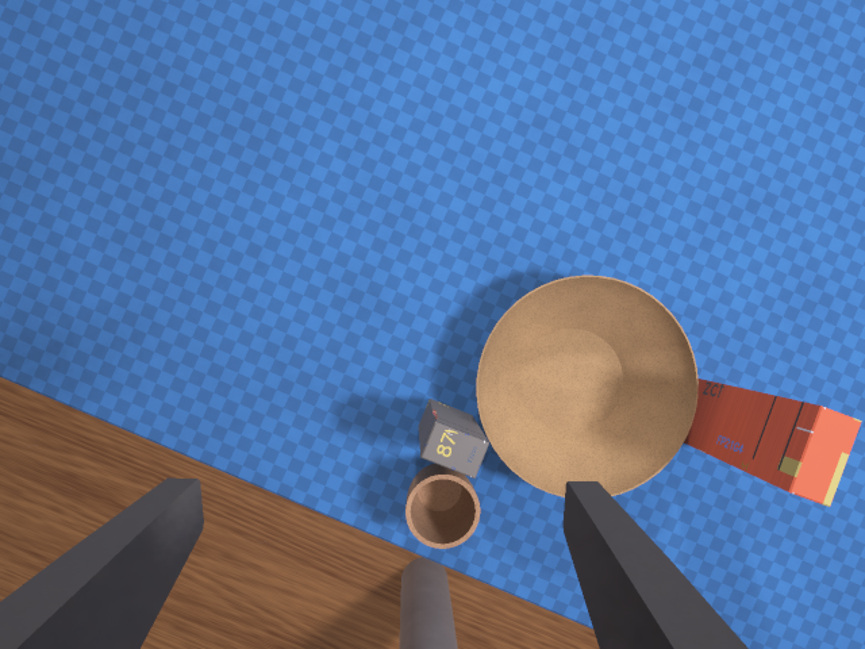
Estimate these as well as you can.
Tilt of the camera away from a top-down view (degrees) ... 2°
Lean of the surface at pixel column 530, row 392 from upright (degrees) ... 90°
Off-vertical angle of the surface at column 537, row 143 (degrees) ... 90°
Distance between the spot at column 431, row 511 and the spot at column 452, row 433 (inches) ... 4.5 in
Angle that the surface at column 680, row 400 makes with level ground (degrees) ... 55°
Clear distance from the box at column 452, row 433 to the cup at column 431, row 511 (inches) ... 0.5 in
